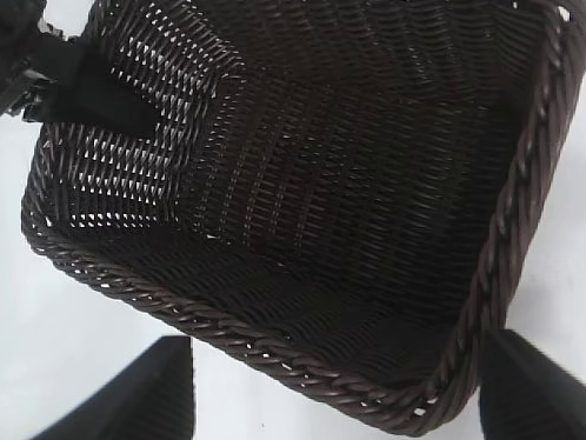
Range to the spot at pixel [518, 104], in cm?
32.0 centimeters
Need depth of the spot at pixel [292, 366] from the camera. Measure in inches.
10.2 inches
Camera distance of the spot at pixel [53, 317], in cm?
49.5 centimeters
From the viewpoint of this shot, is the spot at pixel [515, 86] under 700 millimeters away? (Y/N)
Y
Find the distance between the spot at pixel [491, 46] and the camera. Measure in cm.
28.3 centimeters
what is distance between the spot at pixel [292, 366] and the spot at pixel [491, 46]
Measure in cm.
17.5 centimeters
